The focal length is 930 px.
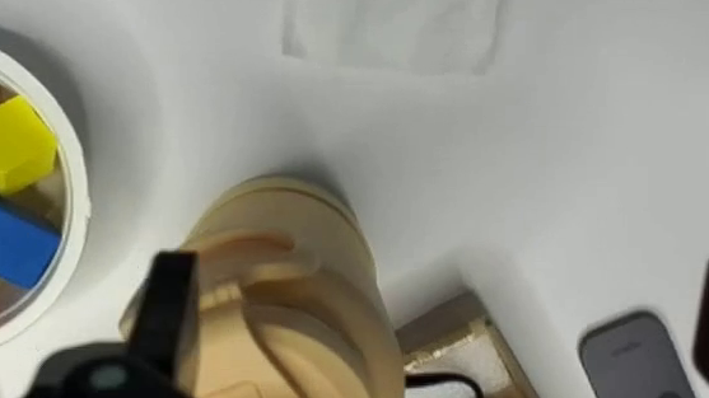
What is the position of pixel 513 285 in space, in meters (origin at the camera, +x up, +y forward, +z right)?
(-0.044, 0.492, 0.081)

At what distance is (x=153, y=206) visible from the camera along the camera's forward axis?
0.477 metres

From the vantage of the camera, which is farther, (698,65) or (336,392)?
(698,65)

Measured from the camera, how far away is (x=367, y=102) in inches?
18.71

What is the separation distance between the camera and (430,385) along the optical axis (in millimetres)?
486

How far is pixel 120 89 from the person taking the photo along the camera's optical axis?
18.39 inches

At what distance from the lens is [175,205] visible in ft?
1.566

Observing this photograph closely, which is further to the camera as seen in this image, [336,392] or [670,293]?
[670,293]

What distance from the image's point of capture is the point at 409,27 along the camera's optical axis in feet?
1.545

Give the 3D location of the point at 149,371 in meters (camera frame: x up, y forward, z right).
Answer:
(-0.022, 0.116, -0.026)

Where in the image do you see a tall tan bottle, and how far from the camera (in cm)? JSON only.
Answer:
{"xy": [287, 329], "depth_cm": 26.3}

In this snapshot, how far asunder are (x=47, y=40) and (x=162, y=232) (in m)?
0.114

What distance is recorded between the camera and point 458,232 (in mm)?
487

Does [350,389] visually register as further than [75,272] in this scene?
No

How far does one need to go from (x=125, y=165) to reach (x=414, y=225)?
152 mm

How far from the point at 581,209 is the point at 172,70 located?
220mm

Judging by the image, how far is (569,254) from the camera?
0.492 m
